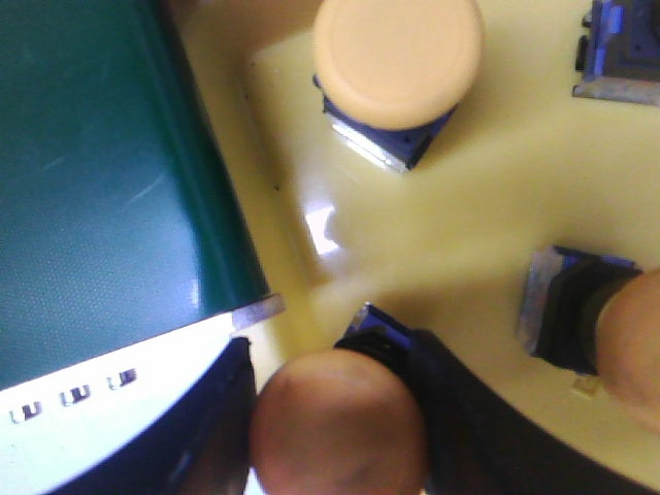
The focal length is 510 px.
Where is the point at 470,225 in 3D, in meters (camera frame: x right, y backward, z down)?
(0.053, -0.186, -0.004)

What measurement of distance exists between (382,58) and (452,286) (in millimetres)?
99

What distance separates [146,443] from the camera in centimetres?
7.4

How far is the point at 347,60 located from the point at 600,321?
0.267 ft

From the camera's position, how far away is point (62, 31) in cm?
12.8

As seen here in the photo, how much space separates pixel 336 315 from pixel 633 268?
3.80 inches

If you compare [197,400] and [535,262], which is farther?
[535,262]

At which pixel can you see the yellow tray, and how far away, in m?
(495, 186), 0.185 m

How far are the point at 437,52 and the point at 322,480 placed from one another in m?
0.090

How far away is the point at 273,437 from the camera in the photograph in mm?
93

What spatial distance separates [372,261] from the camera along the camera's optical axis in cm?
18.9

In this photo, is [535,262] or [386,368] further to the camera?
[535,262]

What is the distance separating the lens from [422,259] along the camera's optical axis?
187mm

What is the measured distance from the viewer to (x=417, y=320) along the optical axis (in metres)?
0.187

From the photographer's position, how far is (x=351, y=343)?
0.116 meters

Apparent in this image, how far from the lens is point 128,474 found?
66 millimetres

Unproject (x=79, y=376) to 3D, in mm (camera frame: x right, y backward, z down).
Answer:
(-61, -126, 35)
